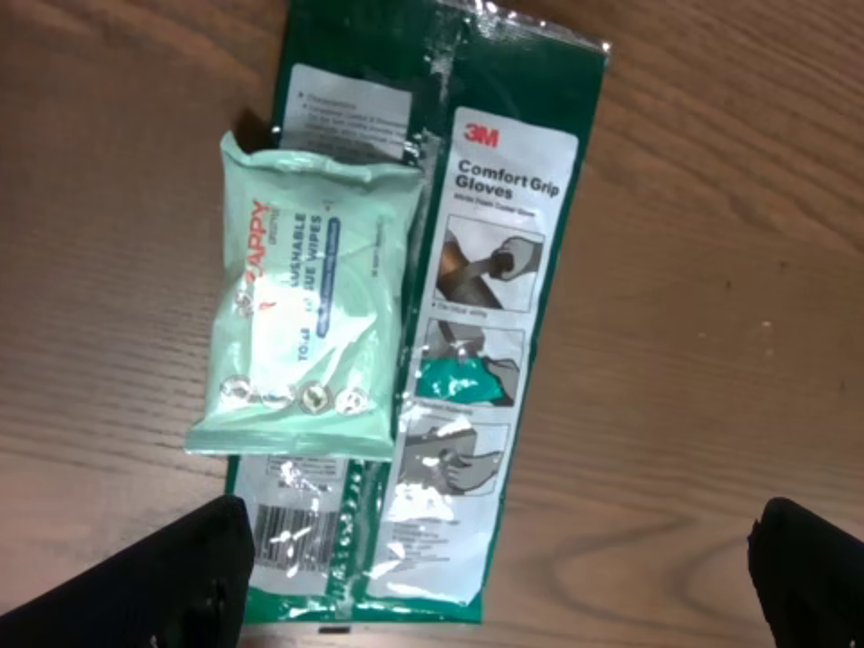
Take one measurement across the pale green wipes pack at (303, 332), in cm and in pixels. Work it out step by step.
True size ≈ 12.4 cm
Edge pixels: (289, 452), (324, 157)
Size in pixels = √((324 - 289)² + (452 - 157)²) = 297 px
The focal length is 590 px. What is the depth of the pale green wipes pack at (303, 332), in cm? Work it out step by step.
Depth = focal length × true size / size in pixels = 590 × 12.4 / 297 = 24.6 cm
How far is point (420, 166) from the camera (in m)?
0.251
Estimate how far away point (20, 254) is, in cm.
23.0
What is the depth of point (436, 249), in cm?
25.9
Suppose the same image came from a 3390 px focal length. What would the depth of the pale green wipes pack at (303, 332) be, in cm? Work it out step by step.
Depth = focal length × true size / size in pixels = 3390 × 12.4 / 297 = 141.5 cm
